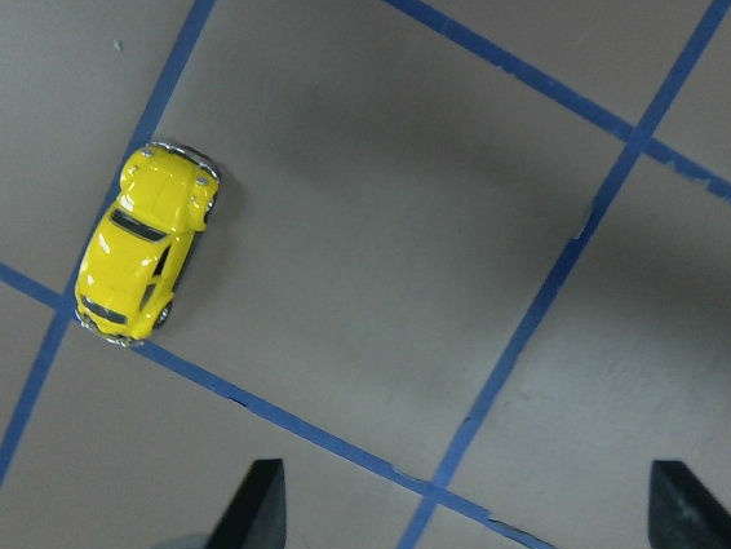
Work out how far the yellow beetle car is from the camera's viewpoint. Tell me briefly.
Somewhere near 30.3 cm.
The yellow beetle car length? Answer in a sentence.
I'd put the yellow beetle car at 11.2 cm.
